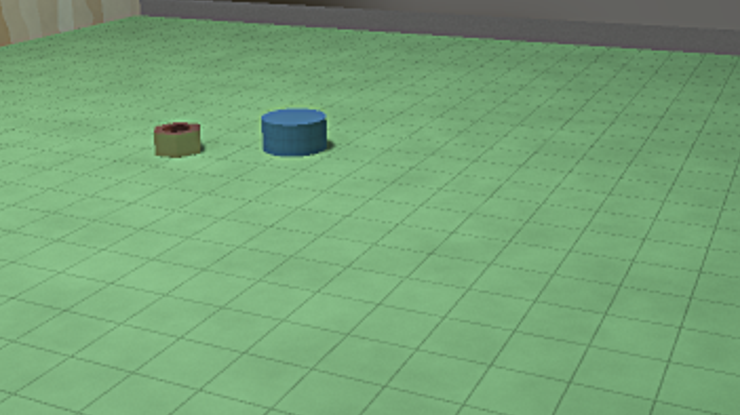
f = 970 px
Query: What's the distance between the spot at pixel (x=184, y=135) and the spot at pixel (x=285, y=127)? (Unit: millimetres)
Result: 87
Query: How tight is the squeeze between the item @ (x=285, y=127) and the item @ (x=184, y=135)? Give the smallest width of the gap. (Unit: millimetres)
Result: 53
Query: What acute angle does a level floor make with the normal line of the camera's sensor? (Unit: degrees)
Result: 20
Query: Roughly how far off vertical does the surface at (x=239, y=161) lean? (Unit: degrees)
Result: 90
